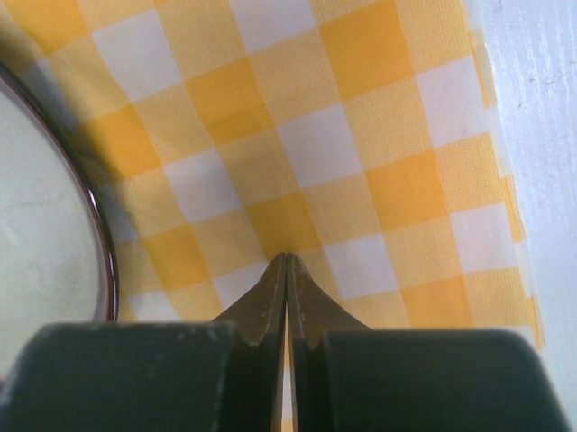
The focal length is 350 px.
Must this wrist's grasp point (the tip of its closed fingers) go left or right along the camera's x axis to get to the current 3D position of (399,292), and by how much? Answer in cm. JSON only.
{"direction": "right", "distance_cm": 4.7}

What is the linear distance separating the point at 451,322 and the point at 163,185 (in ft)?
0.439

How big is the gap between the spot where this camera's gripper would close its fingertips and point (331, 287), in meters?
0.021

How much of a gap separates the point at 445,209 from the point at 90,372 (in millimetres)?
130

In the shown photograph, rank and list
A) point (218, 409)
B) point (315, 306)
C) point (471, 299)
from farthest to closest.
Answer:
point (471, 299)
point (315, 306)
point (218, 409)

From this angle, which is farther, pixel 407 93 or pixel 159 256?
pixel 159 256

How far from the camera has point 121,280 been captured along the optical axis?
0.528 ft

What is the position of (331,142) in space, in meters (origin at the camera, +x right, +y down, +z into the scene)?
(0.015, -0.030, 0.131)

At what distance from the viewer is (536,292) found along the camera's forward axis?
14.0 centimetres

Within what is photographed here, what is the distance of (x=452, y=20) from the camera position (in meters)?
0.113

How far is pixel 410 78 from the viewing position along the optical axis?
4.73 inches

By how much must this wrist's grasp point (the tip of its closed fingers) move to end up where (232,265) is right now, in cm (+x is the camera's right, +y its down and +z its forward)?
(-2.5, 0.2, 0.3)

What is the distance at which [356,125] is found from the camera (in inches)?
5.03

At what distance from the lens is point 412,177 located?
131 mm

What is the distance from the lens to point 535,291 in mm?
139

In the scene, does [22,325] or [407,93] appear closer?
[407,93]

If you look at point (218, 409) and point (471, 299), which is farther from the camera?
point (471, 299)

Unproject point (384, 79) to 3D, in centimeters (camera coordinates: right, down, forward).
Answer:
(3.3, -5.0, 12.1)

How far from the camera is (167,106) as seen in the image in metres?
0.134

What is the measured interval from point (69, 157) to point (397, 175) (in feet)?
0.427

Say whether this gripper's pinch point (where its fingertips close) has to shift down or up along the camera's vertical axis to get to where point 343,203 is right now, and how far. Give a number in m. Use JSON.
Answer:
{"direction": "up", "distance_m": 0.024}

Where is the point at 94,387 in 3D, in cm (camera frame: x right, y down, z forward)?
(-1.7, 1.4, 2.9)

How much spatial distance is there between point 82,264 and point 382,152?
5.55 inches

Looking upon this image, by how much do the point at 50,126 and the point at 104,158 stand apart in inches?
0.89

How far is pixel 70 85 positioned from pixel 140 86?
0.098 ft

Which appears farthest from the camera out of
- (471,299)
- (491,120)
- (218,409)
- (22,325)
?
(22,325)

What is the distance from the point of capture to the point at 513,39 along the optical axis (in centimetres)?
11.4
